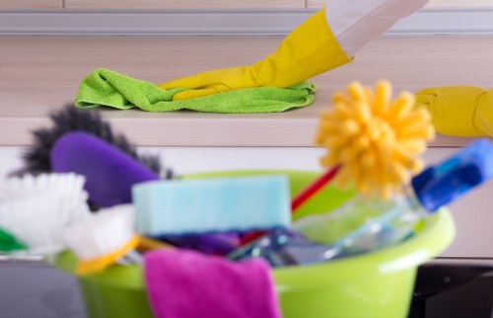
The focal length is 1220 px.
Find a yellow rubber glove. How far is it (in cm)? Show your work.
Location: (275, 66)
Opposite edges: (175, 96), (336, 42)
Size in the image = √((336 - 175)² + (96 - 42)²) = 170 px
Actual size ≈ 26.7 cm
Depth = focal length × actual size / size in the image = 1220 × 26.7 / 170 = 191.6 cm
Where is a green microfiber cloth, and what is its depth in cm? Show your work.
Location: (162, 99)
Opposite edges: (77, 93), (312, 101)
Size in the image = √((312 - 77)² + (101 - 93)²) = 235 px
Actual size ≈ 35.5 cm
Depth = focal length × actual size / size in the image = 1220 × 35.5 / 235 = 184.3 cm
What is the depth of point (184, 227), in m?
0.777
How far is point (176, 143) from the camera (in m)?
1.709
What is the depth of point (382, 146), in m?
0.766
